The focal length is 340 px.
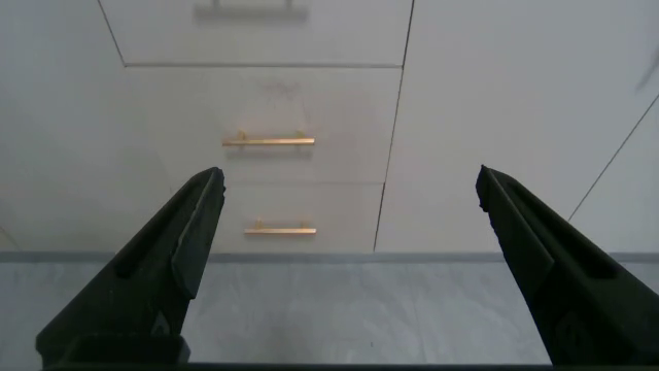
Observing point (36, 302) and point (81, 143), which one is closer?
point (81, 143)

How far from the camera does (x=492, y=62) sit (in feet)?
1.495

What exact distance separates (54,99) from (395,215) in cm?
58.9

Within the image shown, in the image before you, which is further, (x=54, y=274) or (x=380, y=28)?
(x=54, y=274)

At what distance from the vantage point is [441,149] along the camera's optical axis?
553 millimetres

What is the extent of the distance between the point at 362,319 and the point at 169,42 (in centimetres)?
62.7

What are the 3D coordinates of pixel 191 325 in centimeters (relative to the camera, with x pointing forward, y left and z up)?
(72.3, 29.5, -30.0)

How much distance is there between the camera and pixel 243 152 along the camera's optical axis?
0.552m

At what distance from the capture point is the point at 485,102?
497mm

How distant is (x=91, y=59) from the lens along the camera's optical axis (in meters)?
0.448

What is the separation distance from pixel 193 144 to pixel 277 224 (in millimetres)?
224

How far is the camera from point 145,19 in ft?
1.363

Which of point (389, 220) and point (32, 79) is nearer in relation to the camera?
point (32, 79)

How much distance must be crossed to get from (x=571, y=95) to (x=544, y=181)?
0.174 meters

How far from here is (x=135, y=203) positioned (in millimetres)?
639

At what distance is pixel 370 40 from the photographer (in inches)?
17.14

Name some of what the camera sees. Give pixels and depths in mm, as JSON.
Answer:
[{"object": "drawer fronts", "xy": [269, 103], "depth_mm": 495}]

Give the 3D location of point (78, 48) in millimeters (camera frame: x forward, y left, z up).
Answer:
(438, 327, 179)
